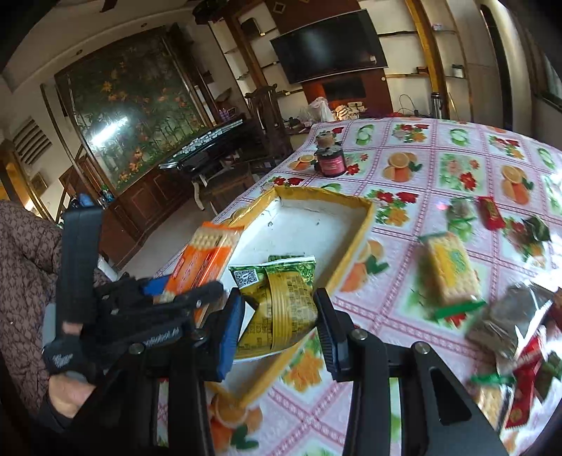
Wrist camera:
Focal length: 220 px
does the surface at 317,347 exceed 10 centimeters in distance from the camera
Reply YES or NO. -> YES
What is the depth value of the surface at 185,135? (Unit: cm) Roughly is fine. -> 272 centimeters from the camera.
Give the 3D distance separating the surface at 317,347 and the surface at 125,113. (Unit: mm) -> approx 3238 millimeters
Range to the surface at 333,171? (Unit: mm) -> Approximately 416 millimeters.
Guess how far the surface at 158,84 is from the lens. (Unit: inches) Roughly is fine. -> 85 inches, roughly.
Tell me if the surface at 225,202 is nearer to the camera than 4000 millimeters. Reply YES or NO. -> YES
